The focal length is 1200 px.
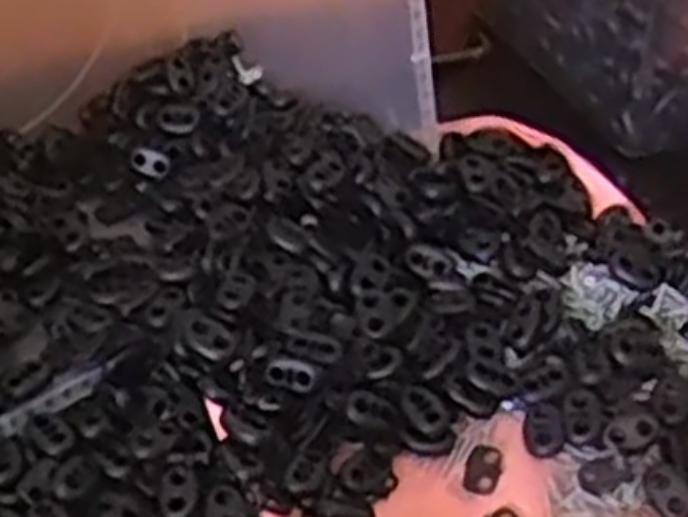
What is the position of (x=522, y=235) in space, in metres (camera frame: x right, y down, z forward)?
(0.073, -0.009, 0.501)

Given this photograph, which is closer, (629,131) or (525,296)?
(525,296)

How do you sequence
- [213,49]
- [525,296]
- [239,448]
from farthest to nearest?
[213,49] > [525,296] > [239,448]

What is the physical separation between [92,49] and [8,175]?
0.095 meters

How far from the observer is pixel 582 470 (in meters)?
0.435

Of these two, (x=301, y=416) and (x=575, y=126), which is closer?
(x=301, y=416)

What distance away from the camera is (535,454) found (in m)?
0.439

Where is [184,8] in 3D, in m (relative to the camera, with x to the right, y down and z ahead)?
(-0.080, -0.126, 0.612)

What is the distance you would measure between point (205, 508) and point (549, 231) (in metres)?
0.192

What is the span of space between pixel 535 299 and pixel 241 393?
125 millimetres

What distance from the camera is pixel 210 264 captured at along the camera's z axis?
0.476m

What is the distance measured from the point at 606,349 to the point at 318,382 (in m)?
0.113

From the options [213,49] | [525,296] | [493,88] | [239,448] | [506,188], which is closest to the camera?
[239,448]

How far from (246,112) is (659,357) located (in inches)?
8.75

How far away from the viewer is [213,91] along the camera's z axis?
1.902ft

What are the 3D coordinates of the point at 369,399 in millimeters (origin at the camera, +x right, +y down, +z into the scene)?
(9, 53, 446)

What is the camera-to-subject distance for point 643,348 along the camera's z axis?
1.548ft

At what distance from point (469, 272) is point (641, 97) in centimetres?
15.2

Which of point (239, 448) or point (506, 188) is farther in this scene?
point (506, 188)

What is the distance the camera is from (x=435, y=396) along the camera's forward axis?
0.447 metres

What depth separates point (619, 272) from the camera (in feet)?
1.640

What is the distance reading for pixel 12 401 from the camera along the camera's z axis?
0.439 m

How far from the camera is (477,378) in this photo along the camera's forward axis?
17.69 inches
